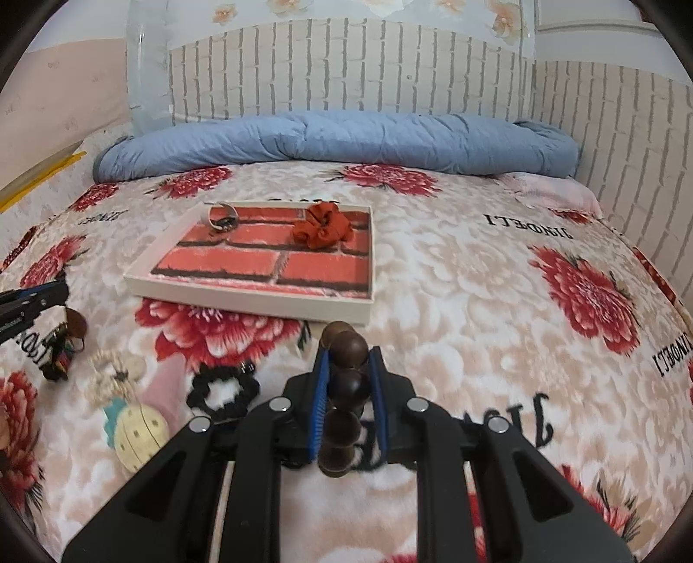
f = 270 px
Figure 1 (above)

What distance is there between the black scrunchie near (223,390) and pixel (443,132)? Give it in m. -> 0.895 m
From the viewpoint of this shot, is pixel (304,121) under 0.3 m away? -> no
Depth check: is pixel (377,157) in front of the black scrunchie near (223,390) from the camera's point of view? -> no
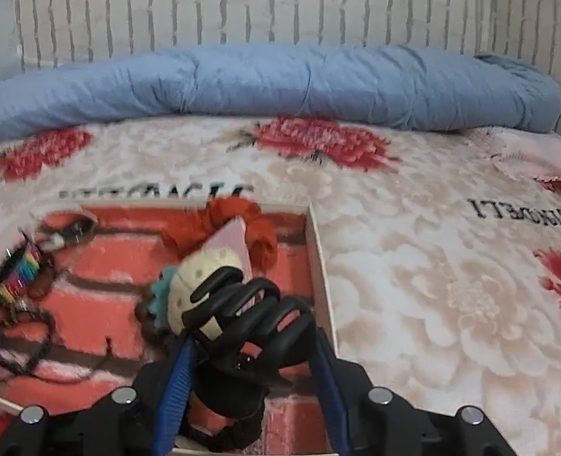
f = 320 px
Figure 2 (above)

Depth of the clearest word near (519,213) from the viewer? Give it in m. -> 0.418 m
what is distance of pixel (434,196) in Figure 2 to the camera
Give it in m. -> 0.421 m
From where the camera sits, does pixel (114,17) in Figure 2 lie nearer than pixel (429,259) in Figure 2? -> no
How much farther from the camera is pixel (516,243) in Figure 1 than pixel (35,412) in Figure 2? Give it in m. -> 0.386 m
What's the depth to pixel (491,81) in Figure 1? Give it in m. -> 0.859 m
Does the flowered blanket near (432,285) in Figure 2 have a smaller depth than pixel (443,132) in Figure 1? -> yes
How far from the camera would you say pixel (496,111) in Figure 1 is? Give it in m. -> 0.960 m
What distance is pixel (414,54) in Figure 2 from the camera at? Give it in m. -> 0.689 m
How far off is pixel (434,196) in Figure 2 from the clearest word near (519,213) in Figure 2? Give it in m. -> 0.172 m
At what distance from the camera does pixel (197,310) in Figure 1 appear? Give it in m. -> 0.290 m
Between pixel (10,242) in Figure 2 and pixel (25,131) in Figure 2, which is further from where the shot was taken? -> pixel (25,131) in Figure 2
